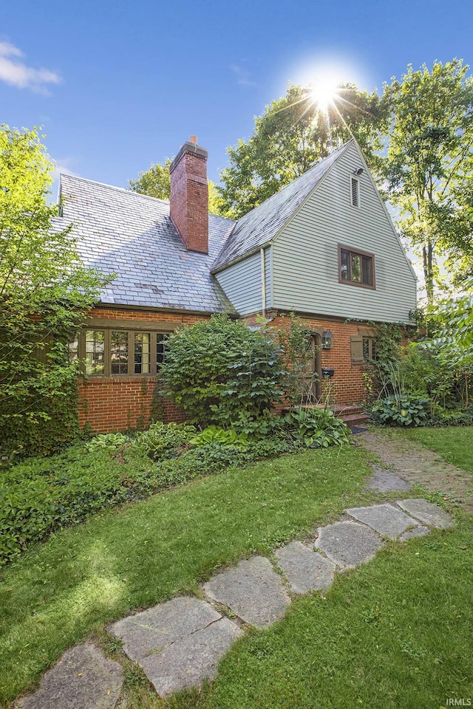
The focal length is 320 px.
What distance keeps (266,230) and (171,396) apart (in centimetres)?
573

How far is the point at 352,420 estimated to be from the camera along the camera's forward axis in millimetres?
8367

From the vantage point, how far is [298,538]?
122 inches

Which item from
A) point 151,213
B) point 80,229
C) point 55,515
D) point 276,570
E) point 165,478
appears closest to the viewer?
point 276,570

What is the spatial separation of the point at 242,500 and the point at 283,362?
3.35 m

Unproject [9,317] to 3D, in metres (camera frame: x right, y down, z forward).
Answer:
(-3.79, -0.61, 5.43)

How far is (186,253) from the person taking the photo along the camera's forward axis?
10.8 meters

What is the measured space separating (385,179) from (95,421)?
20.9 metres

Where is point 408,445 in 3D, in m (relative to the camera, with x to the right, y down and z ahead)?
(3.44, 1.83, 6.50)

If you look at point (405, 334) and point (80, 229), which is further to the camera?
point (405, 334)

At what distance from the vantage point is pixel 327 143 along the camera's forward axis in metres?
19.8

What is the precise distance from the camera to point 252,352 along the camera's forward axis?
6.52m

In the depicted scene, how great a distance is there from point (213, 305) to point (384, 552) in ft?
24.7

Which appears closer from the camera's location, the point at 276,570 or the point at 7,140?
the point at 276,570

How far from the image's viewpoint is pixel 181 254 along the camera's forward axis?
1066cm

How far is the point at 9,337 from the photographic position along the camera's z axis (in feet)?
19.7

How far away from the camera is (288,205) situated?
1021 centimetres

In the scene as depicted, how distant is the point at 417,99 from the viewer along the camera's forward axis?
17.7 meters

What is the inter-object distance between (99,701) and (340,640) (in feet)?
4.35

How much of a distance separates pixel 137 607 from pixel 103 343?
627cm

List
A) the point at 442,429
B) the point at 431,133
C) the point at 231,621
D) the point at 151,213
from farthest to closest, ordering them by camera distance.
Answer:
the point at 431,133
the point at 151,213
the point at 442,429
the point at 231,621

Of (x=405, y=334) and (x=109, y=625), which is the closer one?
(x=109, y=625)

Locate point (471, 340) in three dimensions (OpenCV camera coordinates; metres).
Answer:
(1.38, -0.08, 1.91)
